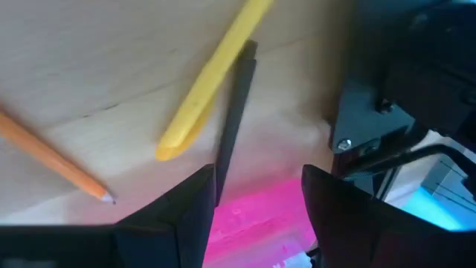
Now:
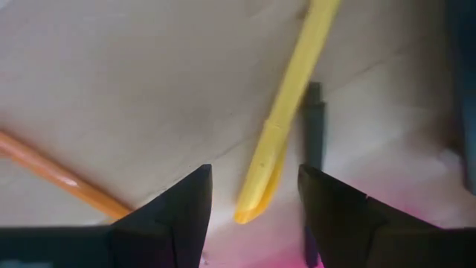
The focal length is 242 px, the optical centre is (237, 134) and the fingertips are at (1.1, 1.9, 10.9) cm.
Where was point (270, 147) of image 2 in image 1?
[205, 89]
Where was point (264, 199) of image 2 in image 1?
[187, 140]
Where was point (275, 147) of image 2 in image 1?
[210, 89]
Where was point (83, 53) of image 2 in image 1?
out of view
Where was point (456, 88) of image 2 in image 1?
[341, 70]
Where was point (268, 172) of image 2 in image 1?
[198, 112]
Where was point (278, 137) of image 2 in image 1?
[214, 81]
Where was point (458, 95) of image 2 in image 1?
[341, 76]
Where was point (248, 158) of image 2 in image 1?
[179, 98]
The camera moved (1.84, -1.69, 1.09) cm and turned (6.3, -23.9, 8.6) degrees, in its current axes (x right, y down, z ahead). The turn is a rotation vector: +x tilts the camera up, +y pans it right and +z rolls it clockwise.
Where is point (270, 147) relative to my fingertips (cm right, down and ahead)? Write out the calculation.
Match in image 1: (205, 89)
Lens distortion: small
Without the rotation = (205, 89) rotated by (-6.3, 23.9, -8.6) degrees = (303, 113)
Parallax in y = 113 − 147 = -34 px
Pixels from centre = 113 − 134 = -21 px
Depth = (focal length × move down − pixels from centre × move ahead) / parallax = (242 × (-1.69) − (-21) × 1.09) / (-34) = (-408.98 − (-22.89)) / (-34) = -386.09 / (-34) = 11.4 cm
Right of the camera = (x − centre x) × depth / focal length = (270 − 237) × 11.4 / 242 = 1.6 cm
Down from the camera = (y − centre y) × depth / focal length = (147 − 134) × 11.4 / 242 = 0.6 cm
From the fingertips = (right, down, depth) − fingertips = (1.6, 0.6, 11.4) − (1.1, 1.9, 10.9) = (0.5, -1.3, 0.5) cm
Between the fingers? maybe
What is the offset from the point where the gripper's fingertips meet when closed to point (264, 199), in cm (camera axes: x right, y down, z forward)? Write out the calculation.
Match in image 1: (187, 140)
Lens distortion: small
Without the rotation = (187, 140) rotated by (-6.3, 23.9, -8.6) degrees = (293, 167)
Parallax in y = 167 − 199 = -32 px
Pixels from centre = 167 − 134 = 33 px
Depth = (focal length × move down − pixels from centre × move ahead) / parallax = (242 × (-1.69) − 33 × 1.09) / (-32) = (-408.98 − 35.97) / (-32) = -444.95 / (-32) = 13.9 cm
Right of the camera = (x − centre x) × depth / focal length = (264 − 237) × 13.9 / 242 = 1.6 cm
Down from the camera = (y − centre y) × depth / focal length = (199 − 134) × 13.9 / 242 = 3.7 cm
From the fingertips = (right, down, depth) − fingertips = (1.6, 3.7, 13.9) − (1.1, 1.9, 10.9) = (0.5, 1.8, 3.0) cm
Between the fingers? no
